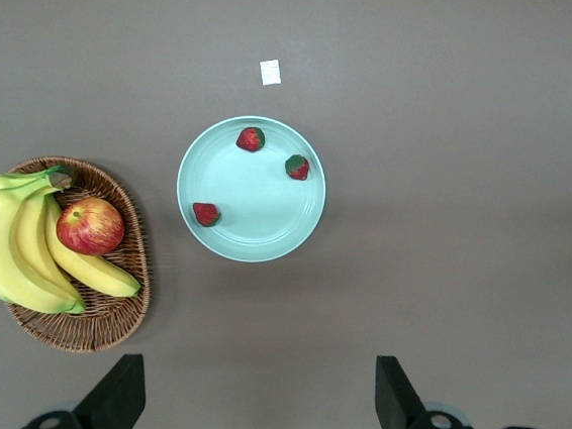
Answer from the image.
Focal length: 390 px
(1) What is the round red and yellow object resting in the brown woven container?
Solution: An apple
(2) In three-dimensional space, how far apart are the plate at (x=252, y=189) and pixel (x=402, y=340)?
Solution: Around 32.6 centimeters, point to point.
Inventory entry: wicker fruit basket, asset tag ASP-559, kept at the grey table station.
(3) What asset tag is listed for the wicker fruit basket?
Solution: The asset tag listed for the wicker fruit basket is ASP-559.
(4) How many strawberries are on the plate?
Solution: There are three strawberries on the plate.
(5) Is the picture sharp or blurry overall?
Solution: The picture is mostly sharp, with objects clearly visible.
